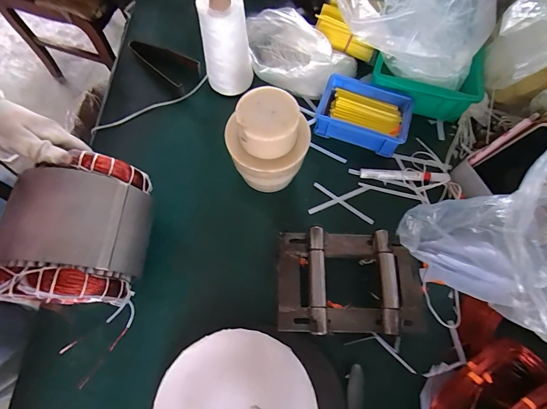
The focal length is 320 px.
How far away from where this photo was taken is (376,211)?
0.512m

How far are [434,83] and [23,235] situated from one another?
1.914 feet

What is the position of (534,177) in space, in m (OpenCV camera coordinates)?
(0.218, -0.023, 0.266)

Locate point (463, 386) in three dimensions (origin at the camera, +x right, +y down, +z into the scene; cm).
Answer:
(23.7, 22.7, 39.8)

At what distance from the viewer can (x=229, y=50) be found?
1.628ft

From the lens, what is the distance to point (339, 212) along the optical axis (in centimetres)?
51.5

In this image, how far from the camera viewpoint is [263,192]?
1.704 feet

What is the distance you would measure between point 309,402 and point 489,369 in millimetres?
228

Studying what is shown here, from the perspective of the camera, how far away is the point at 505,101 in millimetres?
525

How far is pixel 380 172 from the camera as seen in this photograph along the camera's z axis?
1.716 ft

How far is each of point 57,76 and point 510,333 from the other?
6.073 ft

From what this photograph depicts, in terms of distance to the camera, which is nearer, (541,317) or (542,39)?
(541,317)

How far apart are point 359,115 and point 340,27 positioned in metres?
0.167

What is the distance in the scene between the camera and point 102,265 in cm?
34.7

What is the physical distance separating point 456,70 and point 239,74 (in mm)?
342

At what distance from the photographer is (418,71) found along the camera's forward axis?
0.497 metres

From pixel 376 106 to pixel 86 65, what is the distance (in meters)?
1.505

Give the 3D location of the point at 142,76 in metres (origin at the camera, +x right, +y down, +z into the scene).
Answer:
(-0.243, -0.239, 0.605)

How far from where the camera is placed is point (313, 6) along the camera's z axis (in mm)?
623

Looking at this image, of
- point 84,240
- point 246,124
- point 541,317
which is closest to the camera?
point 541,317

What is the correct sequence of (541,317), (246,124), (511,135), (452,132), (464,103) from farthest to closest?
(452,132)
(464,103)
(511,135)
(246,124)
(541,317)

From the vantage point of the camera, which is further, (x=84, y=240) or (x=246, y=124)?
(x=246, y=124)
